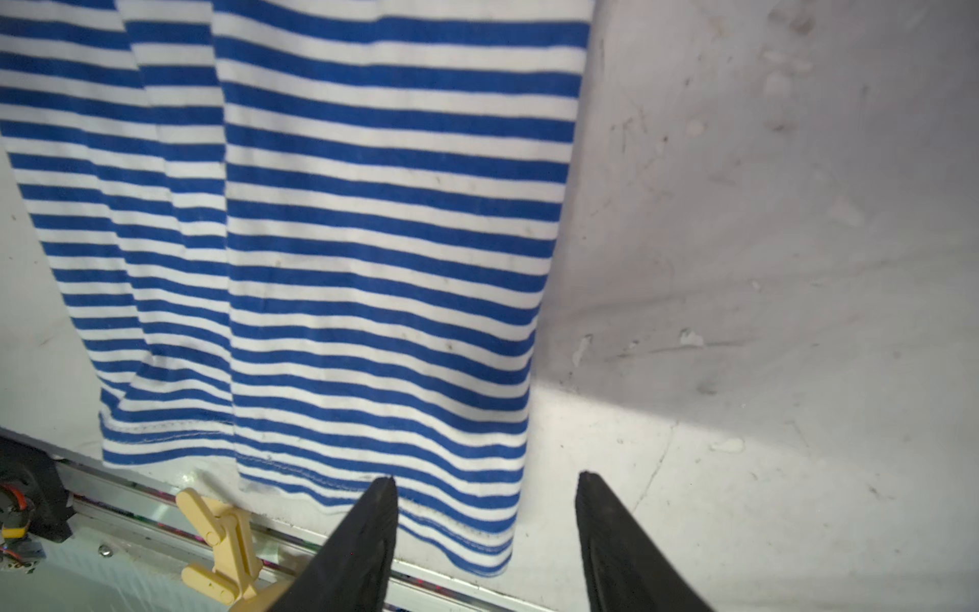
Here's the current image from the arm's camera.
the striped cloth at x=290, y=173 offset from gripper (L/R):
5 cm left.
the striped cloth forward separation from the gripper tips along the gripper's axis:
4 cm.
gripper line to the striped cloth, vertical (wrist cam):
7 cm up.
